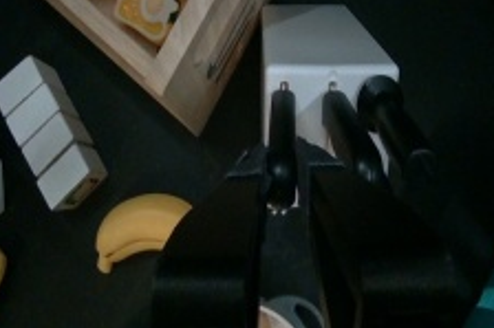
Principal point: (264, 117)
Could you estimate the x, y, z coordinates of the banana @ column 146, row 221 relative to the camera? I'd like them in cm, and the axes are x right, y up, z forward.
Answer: (-8.9, -5.9, 26.1)
